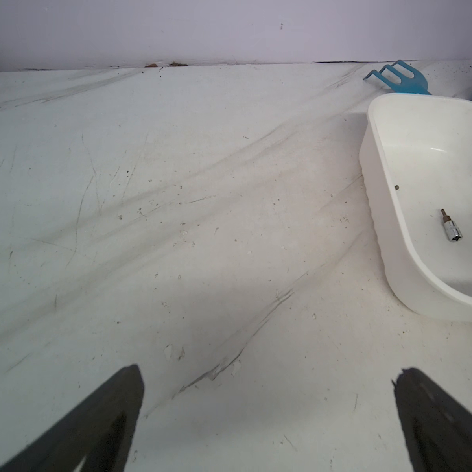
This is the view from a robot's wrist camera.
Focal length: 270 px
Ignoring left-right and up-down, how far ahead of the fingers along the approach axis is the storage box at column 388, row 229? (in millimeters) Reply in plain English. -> The fingertips would draw even with the storage box at column 388, row 229 after a forward move of 155 millimeters.
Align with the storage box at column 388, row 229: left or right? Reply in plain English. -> Aligning the TCP with the storage box at column 388, row 229 requires a shift to the right.
